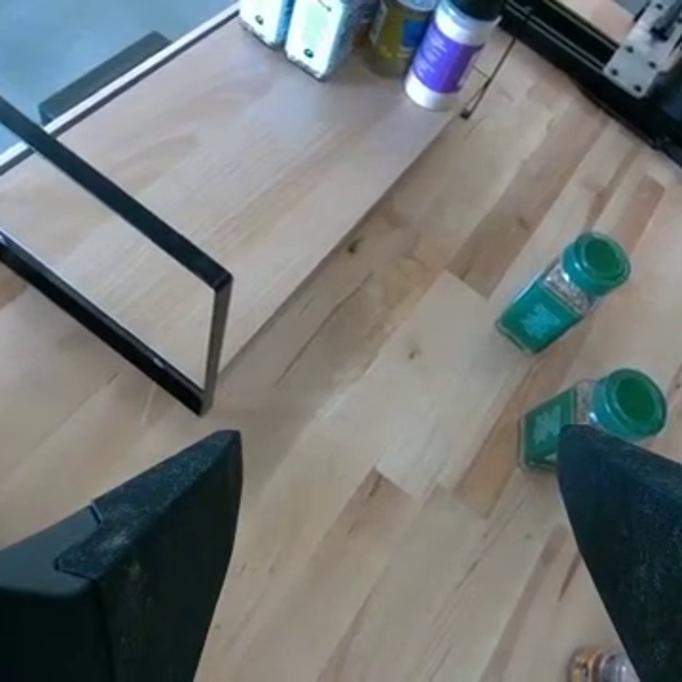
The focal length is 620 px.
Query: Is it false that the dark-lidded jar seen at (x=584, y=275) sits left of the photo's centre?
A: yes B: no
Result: A
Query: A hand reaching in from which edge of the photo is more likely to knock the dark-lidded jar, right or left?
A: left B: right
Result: B
